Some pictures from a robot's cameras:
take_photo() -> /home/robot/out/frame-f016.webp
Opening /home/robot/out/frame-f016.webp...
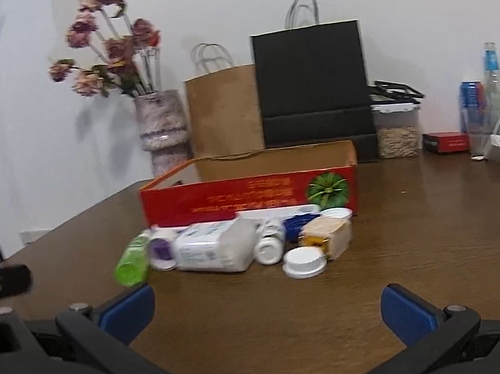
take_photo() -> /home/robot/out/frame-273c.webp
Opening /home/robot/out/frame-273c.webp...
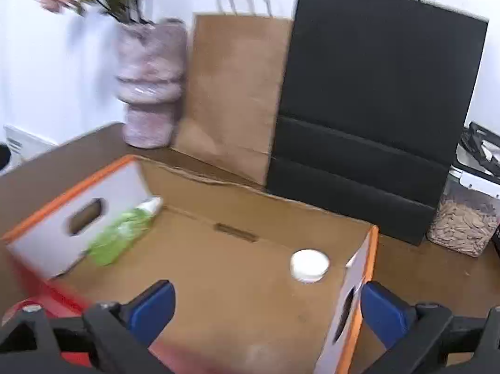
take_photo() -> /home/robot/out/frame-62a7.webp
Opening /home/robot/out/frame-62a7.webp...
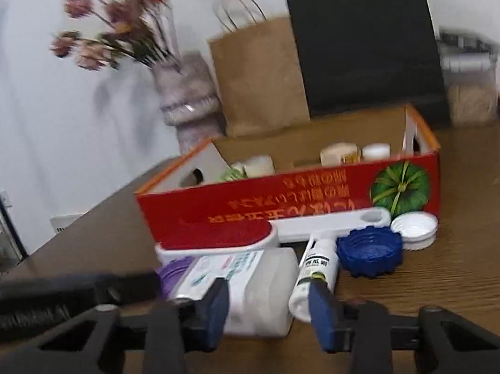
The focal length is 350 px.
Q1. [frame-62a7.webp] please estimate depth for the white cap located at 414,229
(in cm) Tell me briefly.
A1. Roughly 28.0 cm from the viewpoint.

